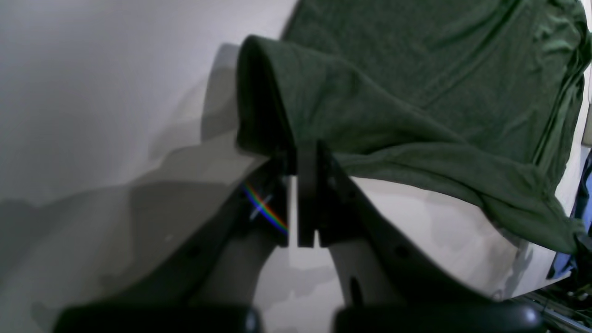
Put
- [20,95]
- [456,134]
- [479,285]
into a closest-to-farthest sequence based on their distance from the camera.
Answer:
[20,95] → [456,134] → [479,285]

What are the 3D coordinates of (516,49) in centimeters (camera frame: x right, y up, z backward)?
(22.7, 12.6, -26.0)

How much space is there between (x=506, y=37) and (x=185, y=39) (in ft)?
0.97

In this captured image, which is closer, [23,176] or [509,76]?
[23,176]

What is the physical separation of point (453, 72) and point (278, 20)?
156 mm

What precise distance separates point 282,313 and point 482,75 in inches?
10.65

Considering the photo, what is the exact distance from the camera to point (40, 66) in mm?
92

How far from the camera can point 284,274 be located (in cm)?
17.1

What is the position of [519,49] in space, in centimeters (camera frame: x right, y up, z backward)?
(23.3, 12.8, -26.3)

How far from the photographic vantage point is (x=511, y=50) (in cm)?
25.5

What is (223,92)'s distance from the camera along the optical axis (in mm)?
127

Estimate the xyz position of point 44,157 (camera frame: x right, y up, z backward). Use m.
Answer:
(-0.102, 0.005, -0.098)

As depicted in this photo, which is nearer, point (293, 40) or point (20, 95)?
point (20, 95)

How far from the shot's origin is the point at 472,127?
242 mm

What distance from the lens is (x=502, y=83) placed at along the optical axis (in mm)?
259

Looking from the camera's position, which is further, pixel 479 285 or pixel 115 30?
pixel 479 285

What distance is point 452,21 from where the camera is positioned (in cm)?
19.7

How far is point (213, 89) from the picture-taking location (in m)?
0.12

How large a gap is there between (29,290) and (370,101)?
197 millimetres

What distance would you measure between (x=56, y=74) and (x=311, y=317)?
206mm

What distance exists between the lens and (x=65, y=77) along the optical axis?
0.10 meters

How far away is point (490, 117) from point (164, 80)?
295 mm

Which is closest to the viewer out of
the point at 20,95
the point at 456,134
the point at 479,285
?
the point at 20,95
